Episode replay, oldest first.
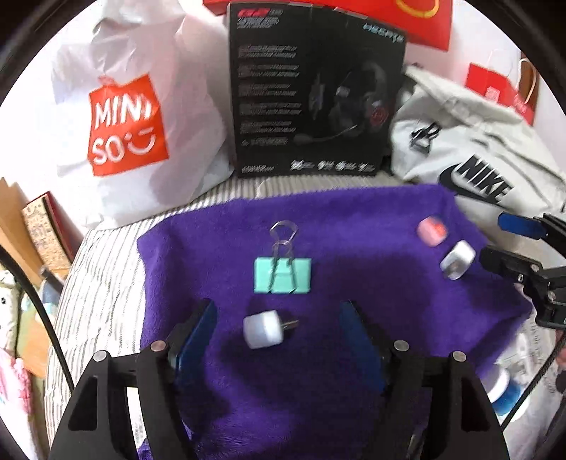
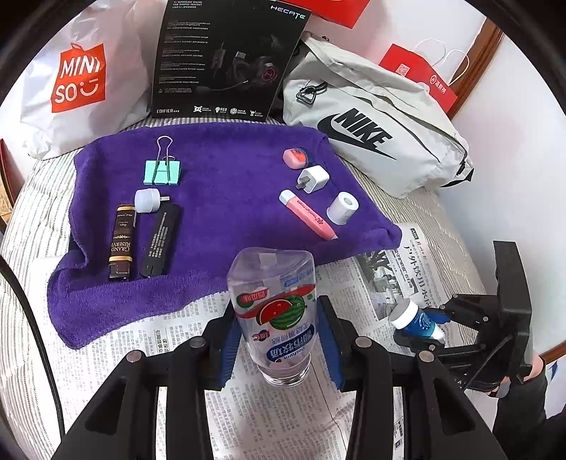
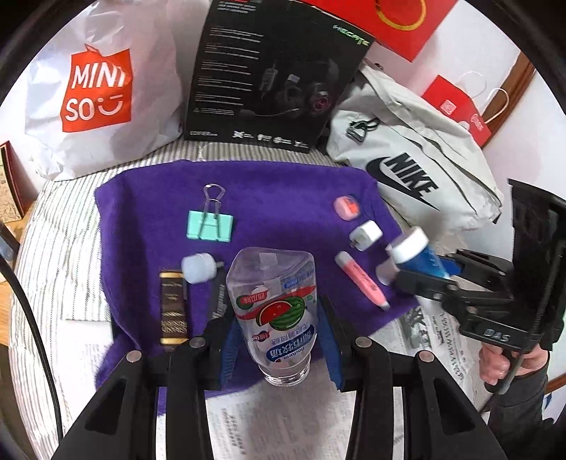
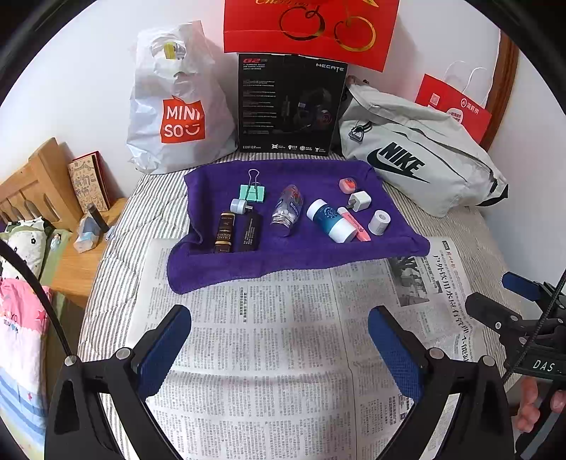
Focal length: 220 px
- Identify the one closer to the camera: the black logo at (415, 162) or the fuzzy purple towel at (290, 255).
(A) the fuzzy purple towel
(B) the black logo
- (A)
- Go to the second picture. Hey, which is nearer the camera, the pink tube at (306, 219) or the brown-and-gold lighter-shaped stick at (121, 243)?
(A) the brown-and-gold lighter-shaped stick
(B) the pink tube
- (A)
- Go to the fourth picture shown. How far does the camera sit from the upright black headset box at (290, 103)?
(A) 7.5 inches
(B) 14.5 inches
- (B)
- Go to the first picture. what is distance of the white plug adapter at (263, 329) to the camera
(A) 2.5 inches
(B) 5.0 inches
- (B)
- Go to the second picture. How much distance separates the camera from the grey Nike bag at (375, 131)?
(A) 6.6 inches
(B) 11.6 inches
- (B)
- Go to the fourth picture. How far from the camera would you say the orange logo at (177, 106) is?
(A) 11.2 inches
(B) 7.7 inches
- (A)
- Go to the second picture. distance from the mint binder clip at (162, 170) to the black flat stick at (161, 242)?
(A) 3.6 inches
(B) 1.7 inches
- (A)
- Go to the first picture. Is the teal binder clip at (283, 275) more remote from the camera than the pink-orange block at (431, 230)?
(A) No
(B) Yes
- (A)
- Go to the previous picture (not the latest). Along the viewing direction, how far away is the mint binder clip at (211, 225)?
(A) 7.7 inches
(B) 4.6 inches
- (A)
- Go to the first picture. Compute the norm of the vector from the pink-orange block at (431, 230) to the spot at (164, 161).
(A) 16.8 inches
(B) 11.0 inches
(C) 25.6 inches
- (B)
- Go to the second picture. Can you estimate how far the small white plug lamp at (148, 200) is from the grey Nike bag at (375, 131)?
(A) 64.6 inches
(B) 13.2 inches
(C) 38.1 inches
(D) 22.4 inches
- (B)
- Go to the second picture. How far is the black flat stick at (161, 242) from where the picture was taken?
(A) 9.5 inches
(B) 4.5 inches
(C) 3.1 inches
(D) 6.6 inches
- (D)
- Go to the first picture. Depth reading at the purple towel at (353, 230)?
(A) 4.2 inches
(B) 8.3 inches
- (B)
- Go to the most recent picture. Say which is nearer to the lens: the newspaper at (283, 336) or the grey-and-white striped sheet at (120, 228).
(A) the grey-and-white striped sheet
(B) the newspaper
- (B)
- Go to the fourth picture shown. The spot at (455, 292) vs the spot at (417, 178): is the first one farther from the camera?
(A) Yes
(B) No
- (B)
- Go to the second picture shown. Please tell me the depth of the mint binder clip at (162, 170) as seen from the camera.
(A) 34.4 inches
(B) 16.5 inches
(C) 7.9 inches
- (C)
